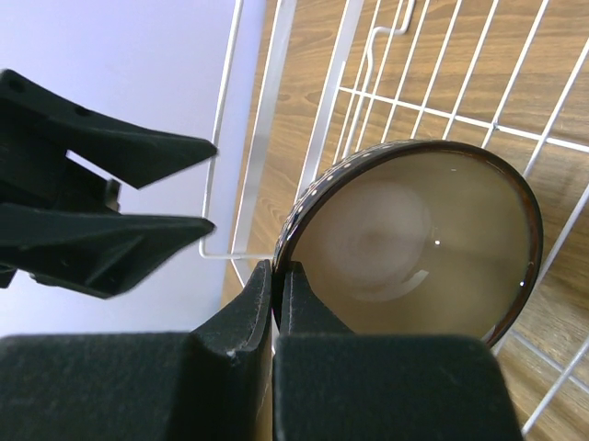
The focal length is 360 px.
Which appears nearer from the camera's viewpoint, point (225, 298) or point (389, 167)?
point (389, 167)

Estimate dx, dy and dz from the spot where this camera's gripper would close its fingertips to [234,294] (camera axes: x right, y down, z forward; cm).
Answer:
(-11.6, 12.1, 55.6)

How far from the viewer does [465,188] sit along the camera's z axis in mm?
149

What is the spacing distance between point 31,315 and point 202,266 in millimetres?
335

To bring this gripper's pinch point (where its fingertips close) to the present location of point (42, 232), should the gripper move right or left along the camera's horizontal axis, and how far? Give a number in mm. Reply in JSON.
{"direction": "left", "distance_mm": 117}

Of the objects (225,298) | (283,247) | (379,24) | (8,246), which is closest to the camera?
(283,247)

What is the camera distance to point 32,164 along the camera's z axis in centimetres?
20.4

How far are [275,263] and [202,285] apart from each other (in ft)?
2.367

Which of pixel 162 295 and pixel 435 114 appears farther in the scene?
pixel 162 295

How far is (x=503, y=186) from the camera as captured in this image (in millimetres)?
142

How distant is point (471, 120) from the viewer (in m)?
0.238

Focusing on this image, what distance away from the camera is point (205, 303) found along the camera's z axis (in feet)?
2.738

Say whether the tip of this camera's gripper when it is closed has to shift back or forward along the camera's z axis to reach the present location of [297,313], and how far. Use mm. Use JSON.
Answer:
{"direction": "back", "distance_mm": 58}

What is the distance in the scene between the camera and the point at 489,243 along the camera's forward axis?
16.0cm

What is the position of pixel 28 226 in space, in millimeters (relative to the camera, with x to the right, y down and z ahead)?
(-128, 2, 171)

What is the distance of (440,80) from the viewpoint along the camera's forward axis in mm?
266

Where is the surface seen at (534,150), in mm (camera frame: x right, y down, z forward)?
(134, -41, 203)

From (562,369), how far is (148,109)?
26.33 inches

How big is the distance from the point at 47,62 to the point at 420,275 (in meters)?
0.655

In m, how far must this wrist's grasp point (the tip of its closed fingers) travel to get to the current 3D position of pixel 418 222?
0.067

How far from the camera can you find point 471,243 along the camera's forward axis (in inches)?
6.45

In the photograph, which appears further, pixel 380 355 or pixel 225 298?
pixel 225 298

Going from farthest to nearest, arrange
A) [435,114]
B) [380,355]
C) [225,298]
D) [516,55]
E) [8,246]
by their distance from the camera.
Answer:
[225,298], [435,114], [516,55], [8,246], [380,355]

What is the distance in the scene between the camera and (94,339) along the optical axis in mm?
34

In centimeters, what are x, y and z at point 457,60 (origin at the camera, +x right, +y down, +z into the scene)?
(11.3, -11.4, 25.2)

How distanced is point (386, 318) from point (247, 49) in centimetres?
63.0

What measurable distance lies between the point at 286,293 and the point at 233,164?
2.156 feet
